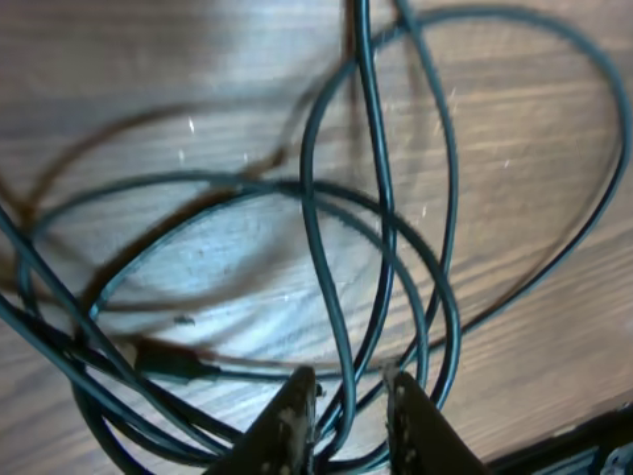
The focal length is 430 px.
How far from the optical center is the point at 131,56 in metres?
0.127

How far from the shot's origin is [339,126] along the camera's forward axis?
0.503ft

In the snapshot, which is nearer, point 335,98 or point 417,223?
point 335,98

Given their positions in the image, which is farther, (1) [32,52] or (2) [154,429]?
(2) [154,429]

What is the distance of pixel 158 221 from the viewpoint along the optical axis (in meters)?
0.154

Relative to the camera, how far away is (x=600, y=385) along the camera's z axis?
0.313 meters

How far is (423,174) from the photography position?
0.173 m

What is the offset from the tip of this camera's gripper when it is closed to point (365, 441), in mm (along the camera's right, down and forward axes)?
(22, 90, 162)

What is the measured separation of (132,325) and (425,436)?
140mm

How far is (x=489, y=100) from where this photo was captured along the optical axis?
16.3 centimetres

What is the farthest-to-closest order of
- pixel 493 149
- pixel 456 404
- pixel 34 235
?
pixel 456 404 → pixel 493 149 → pixel 34 235

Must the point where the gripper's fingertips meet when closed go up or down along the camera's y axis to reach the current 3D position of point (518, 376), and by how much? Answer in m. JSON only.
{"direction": "down", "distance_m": 0.058}

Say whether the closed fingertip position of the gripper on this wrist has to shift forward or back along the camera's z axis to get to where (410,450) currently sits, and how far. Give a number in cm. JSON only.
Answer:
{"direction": "back", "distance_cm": 3.3}

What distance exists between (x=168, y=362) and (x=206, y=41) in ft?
0.398

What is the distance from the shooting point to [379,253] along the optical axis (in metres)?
0.187

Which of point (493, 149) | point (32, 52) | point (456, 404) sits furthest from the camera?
point (456, 404)

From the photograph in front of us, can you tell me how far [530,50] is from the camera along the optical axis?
0.516ft

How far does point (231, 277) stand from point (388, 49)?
10.3 cm

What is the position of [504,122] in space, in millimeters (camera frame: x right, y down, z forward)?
(78, -48, 170)

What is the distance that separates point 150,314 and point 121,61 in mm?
92

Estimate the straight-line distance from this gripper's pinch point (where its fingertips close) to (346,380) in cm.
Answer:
7.5

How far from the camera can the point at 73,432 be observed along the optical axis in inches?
7.53

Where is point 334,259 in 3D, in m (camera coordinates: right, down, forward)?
(0.008, 0.009, 0.182)

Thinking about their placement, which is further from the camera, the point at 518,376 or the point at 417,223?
the point at 518,376

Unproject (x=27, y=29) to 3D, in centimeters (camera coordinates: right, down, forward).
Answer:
(-7.5, -5.4, 11.9)

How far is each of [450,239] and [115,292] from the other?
13.8 centimetres

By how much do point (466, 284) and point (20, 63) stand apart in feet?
0.632
